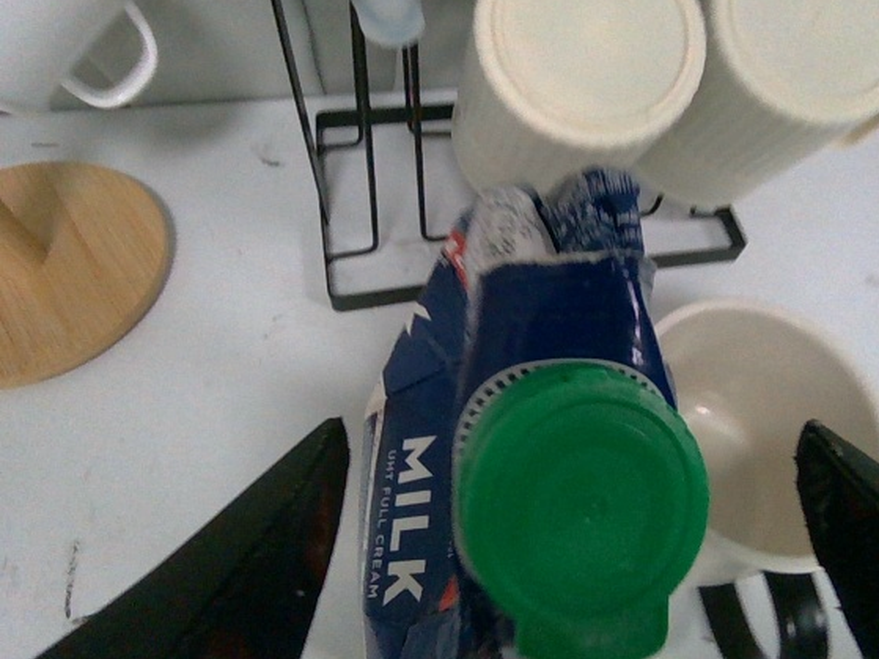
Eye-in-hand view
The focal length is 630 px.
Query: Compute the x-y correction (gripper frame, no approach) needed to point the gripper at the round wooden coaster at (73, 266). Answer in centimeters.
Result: It's 21.0 centimeters left and 6.5 centimeters down.
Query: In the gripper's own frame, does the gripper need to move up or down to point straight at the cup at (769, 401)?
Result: Move the gripper down.
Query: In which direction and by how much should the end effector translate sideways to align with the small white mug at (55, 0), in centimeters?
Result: From here, 15.7 centimeters left.
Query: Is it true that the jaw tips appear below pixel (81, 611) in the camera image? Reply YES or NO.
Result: NO.
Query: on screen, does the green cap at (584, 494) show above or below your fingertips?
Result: The green cap at (584, 494) appears below the fingertips in the frame.
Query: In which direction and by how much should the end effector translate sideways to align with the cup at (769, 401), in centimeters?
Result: From here, 10.2 centimeters right.
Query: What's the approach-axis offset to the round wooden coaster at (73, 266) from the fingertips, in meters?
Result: Around 0.181 meters forward.
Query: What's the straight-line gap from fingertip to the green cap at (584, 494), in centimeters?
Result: About 3.4 centimeters.
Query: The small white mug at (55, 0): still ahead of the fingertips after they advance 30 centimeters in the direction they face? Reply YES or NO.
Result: NO
